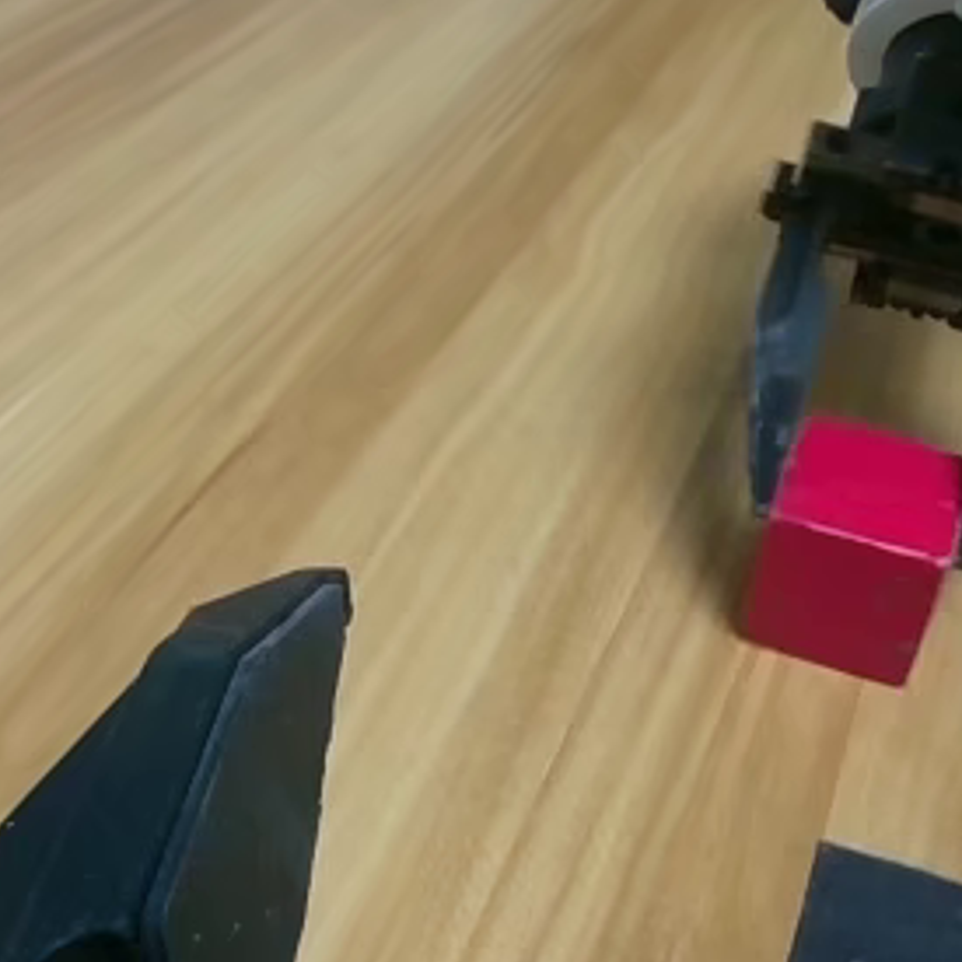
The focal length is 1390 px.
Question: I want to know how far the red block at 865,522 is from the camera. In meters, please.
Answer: Maybe 0.30 m.

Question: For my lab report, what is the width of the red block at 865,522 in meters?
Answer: Roughly 0.04 m.

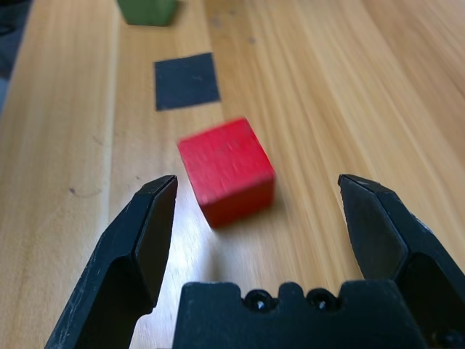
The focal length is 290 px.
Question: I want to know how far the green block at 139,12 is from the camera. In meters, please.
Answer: Maybe 0.25 m.

